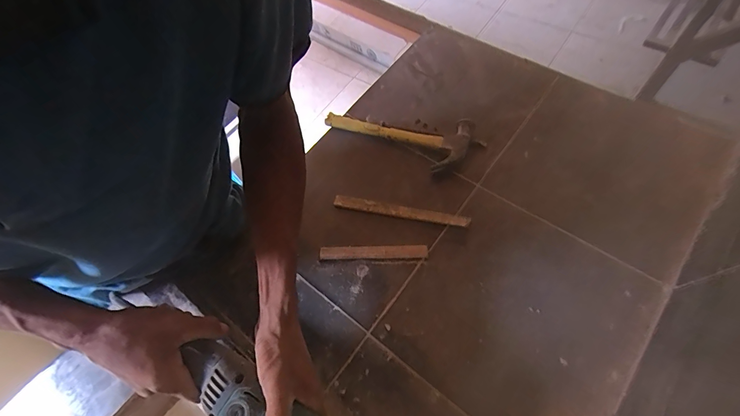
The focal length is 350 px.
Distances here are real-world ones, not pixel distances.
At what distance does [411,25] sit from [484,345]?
195.3 centimetres

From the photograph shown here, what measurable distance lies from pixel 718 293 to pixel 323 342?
0.497 meters

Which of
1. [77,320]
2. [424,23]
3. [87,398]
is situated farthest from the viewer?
[424,23]

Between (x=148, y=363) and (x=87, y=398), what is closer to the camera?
(x=148, y=363)

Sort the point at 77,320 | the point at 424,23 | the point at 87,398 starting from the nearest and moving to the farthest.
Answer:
the point at 77,320 < the point at 87,398 < the point at 424,23

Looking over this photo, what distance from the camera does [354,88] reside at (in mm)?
1947

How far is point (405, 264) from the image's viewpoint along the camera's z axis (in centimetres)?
53.9

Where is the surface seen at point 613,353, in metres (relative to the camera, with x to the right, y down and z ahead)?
(0.313, 0.187, 0.446)

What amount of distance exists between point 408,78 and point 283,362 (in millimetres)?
599

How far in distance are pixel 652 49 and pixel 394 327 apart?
1821 mm

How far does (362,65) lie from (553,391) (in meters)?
1.898

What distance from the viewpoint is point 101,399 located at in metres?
0.430

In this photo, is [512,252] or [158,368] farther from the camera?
[512,252]

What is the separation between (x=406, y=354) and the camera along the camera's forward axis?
480 millimetres

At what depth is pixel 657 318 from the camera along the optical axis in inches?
17.87

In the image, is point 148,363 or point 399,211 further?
point 399,211

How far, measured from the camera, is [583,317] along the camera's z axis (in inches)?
18.56

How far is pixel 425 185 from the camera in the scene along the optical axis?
0.600 m

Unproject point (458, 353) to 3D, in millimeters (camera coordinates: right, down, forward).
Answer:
(121, 199, 474)

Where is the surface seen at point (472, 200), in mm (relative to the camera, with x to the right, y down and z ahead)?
(167, -13, 567)

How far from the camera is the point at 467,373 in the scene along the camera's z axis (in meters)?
0.462

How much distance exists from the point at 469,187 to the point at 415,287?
194mm

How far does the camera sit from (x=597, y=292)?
48.4cm
